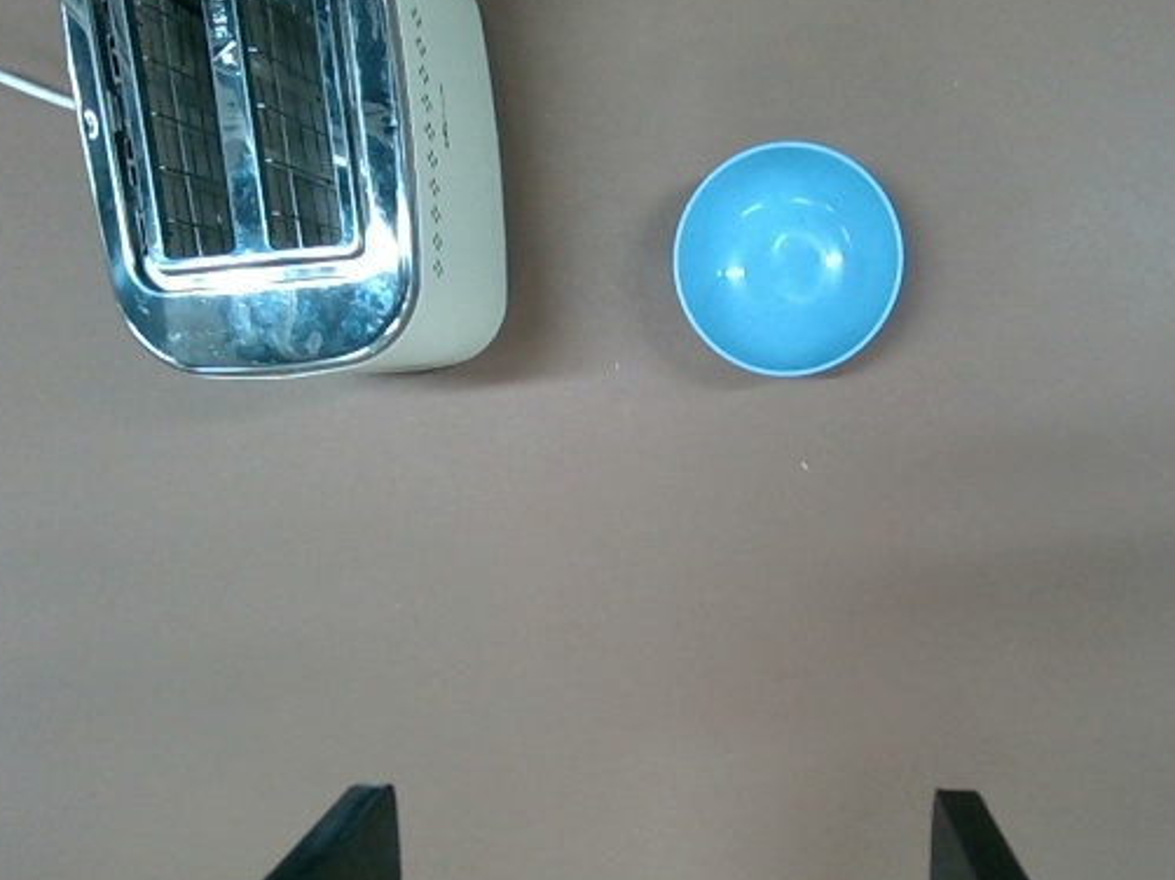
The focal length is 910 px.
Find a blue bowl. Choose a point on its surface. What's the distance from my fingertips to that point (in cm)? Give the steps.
Where the fingertips would meet: at (664, 844), depth ≈ 16.4 cm
Blue bowl: at (789, 256), depth ≈ 56.8 cm
Ahead = object depth − fingertip depth = 56.8 − 16.4 = 40.4 cm
Right of the fingertips ≈ 5.3 cm
Down from the fingertips ≈ -21.6 cm
Distance = √(ahead² + right² + down²) = √(40.4² + 5.3² + (-21.6)²) = 46.1 cm
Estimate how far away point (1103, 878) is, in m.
0.636
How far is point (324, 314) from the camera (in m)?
0.432
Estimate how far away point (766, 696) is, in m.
0.627
